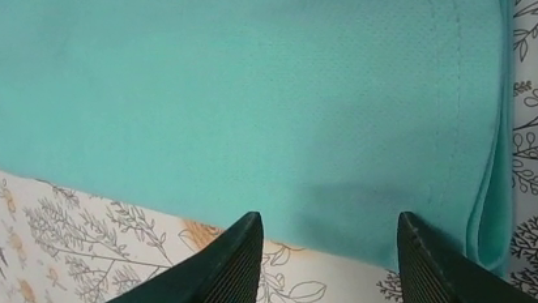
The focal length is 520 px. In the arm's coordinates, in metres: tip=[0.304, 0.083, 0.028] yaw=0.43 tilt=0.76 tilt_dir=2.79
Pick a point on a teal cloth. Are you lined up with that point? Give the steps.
Teal cloth: pixel (197, 28)
Where the gripper would land if lowered straight down: (356, 203)
Error right in the image ≈ -0.064 m
Error up in the image ≈ 0.049 m
Image right, in the arm's axes = (cos(yaw), sin(yaw)) = (cos(0.43), sin(0.43)) = (0.909, 0.417)
Image up, in the arm's axes = (-sin(yaw), cos(yaw)) = (-0.417, 0.909)
Move = error right × image right + error up × image up = -0.064 × (0.909, 0.417) + 0.049 × (-0.417, 0.909) = (-0.079, 0.018) m
New position = tip + move = (0.304, 0.083) + (-0.079, 0.018) = (0.225, 0.101) m
Distance to move = √((-0.079)² + 0.018²) = 0.081 m
Lined up (within 0.02 m)? 0.081 ≥ 0.02, so no
